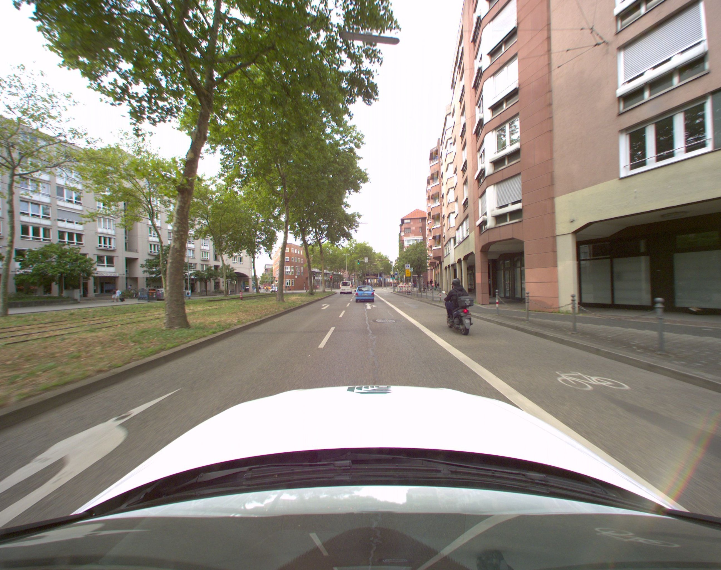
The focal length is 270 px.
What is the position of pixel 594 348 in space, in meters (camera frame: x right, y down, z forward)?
(4.94, 1.39, 5.82)

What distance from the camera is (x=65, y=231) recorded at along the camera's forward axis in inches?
1359

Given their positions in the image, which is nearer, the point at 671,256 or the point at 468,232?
the point at 671,256

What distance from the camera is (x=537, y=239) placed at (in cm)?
1157

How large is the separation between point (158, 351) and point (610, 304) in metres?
16.1

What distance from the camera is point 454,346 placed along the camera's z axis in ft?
21.2

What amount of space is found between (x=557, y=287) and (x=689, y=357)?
258 inches

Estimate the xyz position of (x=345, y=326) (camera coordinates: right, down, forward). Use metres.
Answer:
(-0.73, 1.50, 9.64)

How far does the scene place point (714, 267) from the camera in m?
9.02

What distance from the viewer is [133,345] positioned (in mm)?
5980

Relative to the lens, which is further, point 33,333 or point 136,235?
point 136,235

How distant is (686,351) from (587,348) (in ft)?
4.83

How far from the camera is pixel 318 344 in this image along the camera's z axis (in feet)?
22.2

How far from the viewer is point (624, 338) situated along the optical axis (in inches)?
247

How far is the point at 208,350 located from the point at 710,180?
1367 cm

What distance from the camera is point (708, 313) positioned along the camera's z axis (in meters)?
9.00

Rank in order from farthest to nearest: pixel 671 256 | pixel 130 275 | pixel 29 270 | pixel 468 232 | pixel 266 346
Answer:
pixel 130 275
pixel 29 270
pixel 468 232
pixel 671 256
pixel 266 346

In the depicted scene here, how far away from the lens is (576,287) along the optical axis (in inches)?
509

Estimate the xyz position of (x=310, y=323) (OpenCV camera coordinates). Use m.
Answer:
(-2.08, 1.51, 10.25)

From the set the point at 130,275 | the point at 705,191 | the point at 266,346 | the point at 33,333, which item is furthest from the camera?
the point at 130,275

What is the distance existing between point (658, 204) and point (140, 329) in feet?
53.3

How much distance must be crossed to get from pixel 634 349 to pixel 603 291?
8305 millimetres
